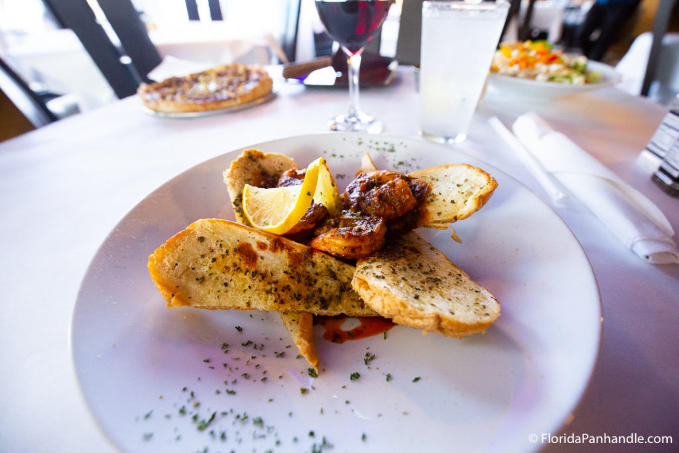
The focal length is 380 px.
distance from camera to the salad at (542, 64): 53 cm
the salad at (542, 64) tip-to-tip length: 15 cm
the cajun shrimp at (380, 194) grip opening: 4 cm
